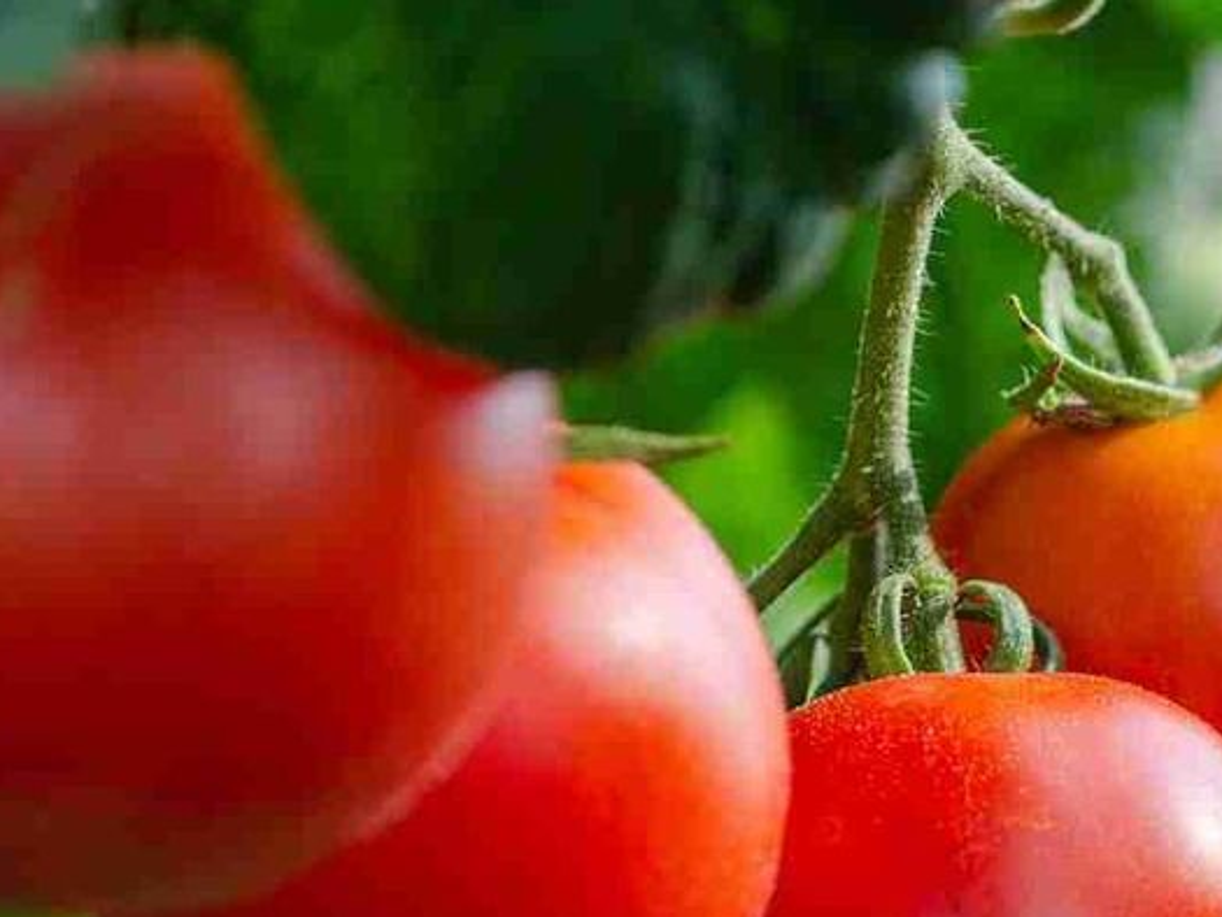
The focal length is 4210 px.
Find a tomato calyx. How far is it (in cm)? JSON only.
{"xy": [1188, 378], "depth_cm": 42.3}
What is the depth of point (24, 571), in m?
0.269
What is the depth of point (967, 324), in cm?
52.5
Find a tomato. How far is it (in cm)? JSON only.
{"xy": [517, 871], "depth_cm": 31.5}
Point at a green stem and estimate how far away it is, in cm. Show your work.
Position in the image: (885, 401)
Edges: (832, 683), (1013, 178)
Apparent size = √((1013 - 832)² + (683 - 178)²) = 536 px
Actual size ≈ 5.0 cm
Distance from the camera = focal length · actual size / apparent size = 4210 · 5.0 / 536 = 39.3 cm
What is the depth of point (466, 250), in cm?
27.0
